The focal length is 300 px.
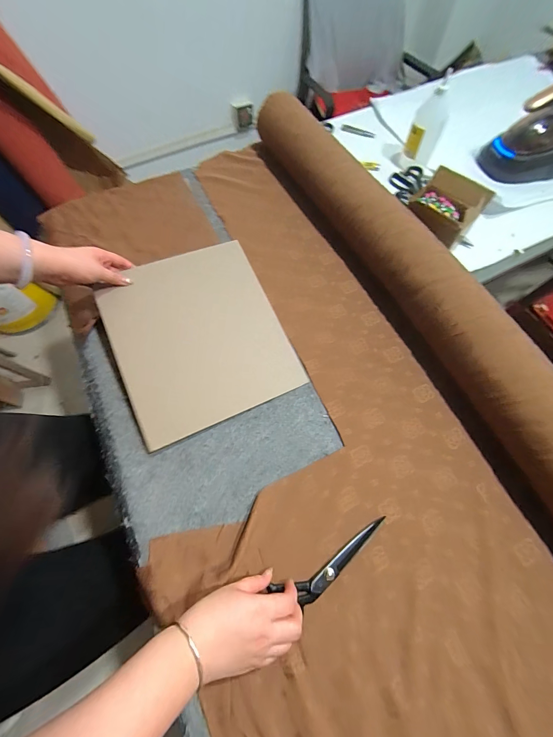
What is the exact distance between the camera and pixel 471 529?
457 mm

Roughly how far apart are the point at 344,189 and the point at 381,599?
73.2cm

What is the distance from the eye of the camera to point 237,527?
0.458m

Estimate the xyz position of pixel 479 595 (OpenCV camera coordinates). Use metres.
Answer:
(0.289, 0.324, 0.422)

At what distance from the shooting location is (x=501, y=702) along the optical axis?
0.371 m

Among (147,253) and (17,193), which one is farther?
(17,193)

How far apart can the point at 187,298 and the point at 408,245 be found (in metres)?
0.436

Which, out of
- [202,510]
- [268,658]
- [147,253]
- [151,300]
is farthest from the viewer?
[147,253]

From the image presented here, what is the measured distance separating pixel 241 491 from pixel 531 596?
0.438 meters

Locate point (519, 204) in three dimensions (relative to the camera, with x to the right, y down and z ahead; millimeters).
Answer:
(587, -397, 718)

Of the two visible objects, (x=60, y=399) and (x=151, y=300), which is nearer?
(x=151, y=300)

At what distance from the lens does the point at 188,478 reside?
496mm

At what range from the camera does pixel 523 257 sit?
67.9 centimetres

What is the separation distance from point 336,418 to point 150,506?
0.342 meters

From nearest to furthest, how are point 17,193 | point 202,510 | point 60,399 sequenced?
point 202,510 → point 17,193 → point 60,399

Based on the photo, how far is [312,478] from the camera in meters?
0.490

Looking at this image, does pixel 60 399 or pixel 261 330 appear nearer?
pixel 261 330

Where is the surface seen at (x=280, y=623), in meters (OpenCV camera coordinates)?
(0.005, 0.309, 0.360)

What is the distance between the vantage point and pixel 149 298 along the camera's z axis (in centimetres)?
58.5

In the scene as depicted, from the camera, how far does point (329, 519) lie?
0.463 meters

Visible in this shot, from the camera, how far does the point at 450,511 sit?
46.8 centimetres

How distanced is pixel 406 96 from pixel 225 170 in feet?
2.247

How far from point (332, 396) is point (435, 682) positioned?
1.332 feet
